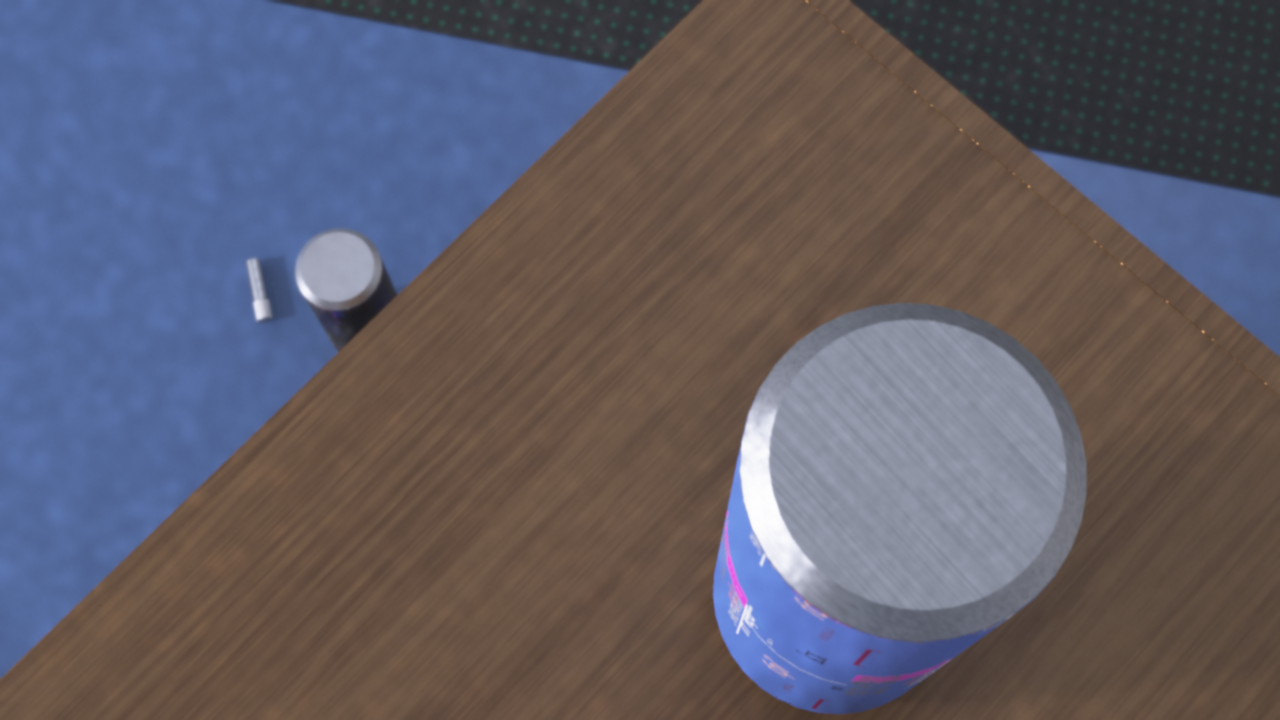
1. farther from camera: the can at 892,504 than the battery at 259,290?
No.
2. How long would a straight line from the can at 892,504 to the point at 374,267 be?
Close to 0.845 meters.
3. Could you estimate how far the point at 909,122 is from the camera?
It's about 0.428 meters away.
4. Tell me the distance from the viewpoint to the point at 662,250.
Its depth is about 0.419 meters.
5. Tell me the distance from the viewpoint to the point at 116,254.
It's 1.228 meters away.
